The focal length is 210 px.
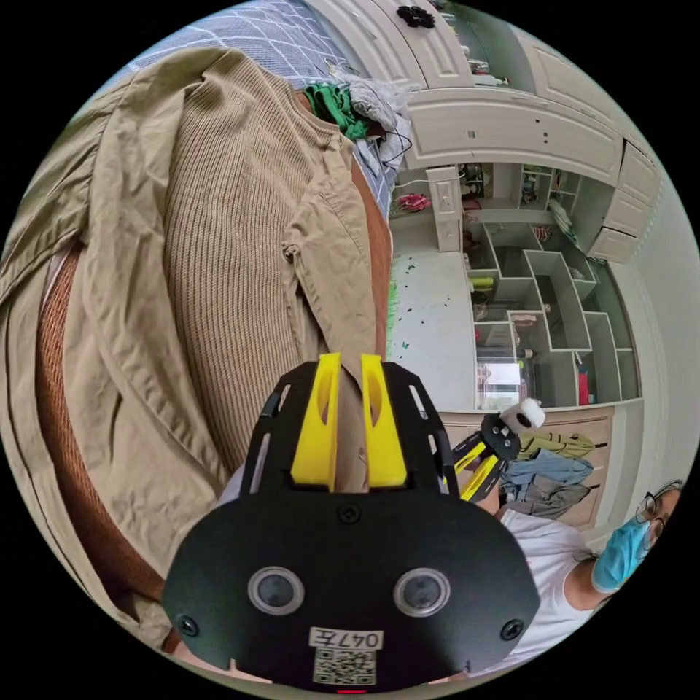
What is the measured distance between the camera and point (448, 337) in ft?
6.759

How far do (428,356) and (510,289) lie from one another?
136.5 cm

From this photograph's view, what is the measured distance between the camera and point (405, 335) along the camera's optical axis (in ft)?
7.418

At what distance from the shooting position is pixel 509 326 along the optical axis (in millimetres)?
1917

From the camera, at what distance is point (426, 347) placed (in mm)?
2148

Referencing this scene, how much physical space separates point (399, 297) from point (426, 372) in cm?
92.3

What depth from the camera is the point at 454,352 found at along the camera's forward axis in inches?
79.43

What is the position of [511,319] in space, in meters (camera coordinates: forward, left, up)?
(1.919, -1.820, 0.402)

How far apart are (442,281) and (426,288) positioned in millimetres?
215

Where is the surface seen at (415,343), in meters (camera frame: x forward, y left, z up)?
(2.204, -0.693, 0.130)

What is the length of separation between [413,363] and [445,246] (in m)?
1.368

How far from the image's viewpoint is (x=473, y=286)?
82.98 inches

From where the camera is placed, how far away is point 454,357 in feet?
6.603

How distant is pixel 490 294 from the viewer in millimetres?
2188

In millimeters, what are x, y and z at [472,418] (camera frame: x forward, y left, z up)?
(1974, -1323, -694)

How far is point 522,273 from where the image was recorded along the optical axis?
1.853m

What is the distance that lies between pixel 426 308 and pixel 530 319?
1.254 metres
